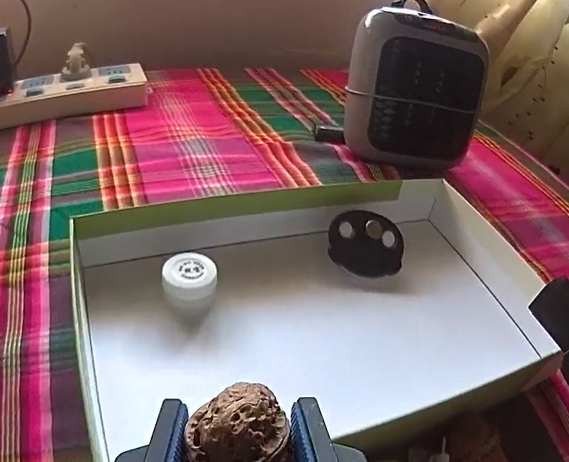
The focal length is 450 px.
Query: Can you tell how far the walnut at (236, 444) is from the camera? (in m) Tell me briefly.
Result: Measured from the camera, the walnut at (236, 444) is 0.091 metres away.
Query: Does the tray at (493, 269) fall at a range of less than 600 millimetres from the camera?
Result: yes
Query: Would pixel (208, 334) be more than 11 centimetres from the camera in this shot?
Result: yes
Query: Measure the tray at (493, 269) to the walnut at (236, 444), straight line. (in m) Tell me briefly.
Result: The tray at (493, 269) and the walnut at (236, 444) are 0.224 metres apart.
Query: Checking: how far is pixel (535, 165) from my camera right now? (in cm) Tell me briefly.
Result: Pixel (535, 165) has a depth from the camera of 47.4 centimetres.
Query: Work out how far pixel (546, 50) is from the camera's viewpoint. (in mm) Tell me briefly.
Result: The camera is separated from pixel (546, 50) by 586 millimetres.
